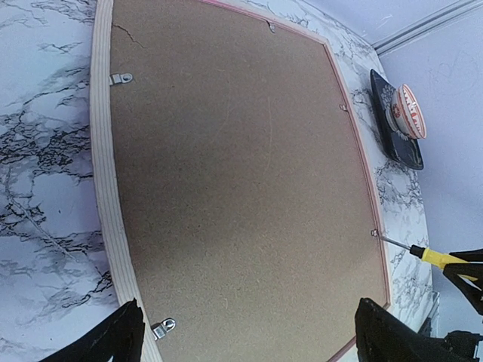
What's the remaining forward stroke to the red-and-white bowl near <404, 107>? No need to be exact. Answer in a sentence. Measured along the approach axis, the fingertips are short of the red-and-white bowl near <404, 107> by 34 cm.
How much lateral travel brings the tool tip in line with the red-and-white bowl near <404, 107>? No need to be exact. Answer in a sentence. The lateral shift required before the jaws line up with the red-and-white bowl near <404, 107> is 28 cm right.
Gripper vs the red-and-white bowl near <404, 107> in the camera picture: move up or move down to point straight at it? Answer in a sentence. Seen from the hand camera, aiming at the red-and-white bowl near <404, 107> calls for a shift up.
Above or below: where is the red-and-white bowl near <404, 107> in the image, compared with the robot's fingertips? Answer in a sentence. The red-and-white bowl near <404, 107> appears above the robot's fingertips in the image.
